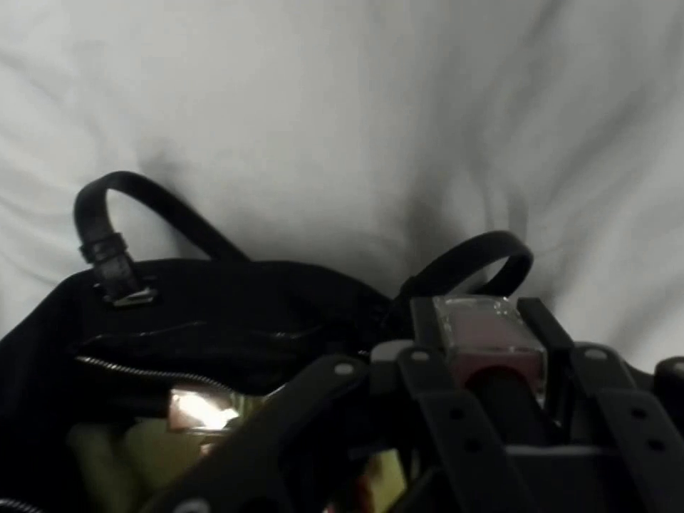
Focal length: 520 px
| viewer distance to point x=115, y=402 | 12.1 inches. |
| viewer distance to point x=599, y=328 | 12.0 inches. |
| viewer distance to point x=335, y=116 | 11.5 inches. |
